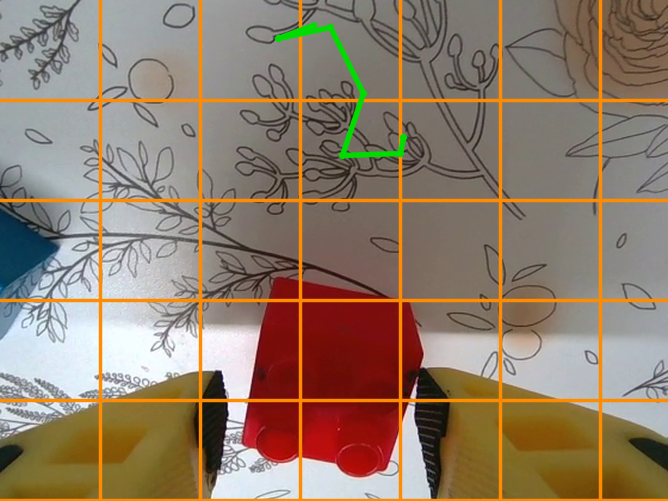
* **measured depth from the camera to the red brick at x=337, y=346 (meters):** 0.090
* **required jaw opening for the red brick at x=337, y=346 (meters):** 0.031
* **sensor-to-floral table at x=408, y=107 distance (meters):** 0.092
